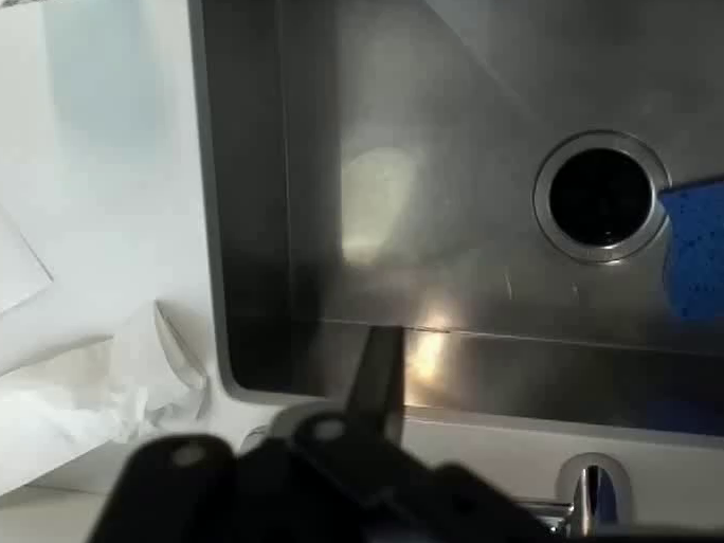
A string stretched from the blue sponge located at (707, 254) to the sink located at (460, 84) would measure 25.6 cm.
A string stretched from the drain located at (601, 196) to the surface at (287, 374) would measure 30.3 cm.
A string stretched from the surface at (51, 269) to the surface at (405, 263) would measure 28.6 cm.
